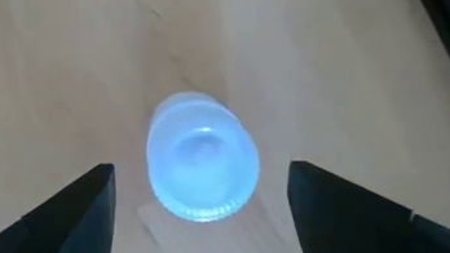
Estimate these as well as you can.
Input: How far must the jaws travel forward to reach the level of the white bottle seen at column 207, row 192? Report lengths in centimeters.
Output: 0.7 cm
